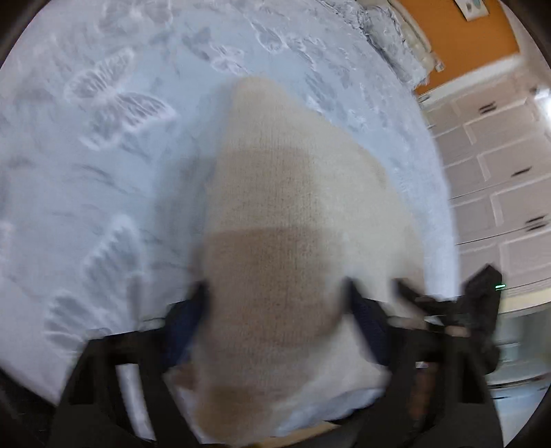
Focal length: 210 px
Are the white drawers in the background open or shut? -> The drawers appear to be shut.
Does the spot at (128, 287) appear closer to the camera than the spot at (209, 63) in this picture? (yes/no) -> yes
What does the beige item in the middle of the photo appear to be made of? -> It appears to be made of soft fabric.
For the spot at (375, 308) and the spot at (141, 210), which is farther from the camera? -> the spot at (141, 210)
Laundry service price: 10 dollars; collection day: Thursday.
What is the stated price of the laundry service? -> 10 dollars
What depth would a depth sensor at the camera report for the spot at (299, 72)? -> about 26.5 centimetres
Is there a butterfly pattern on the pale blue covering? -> Yes, the pale blue covering has a butterfly pattern.
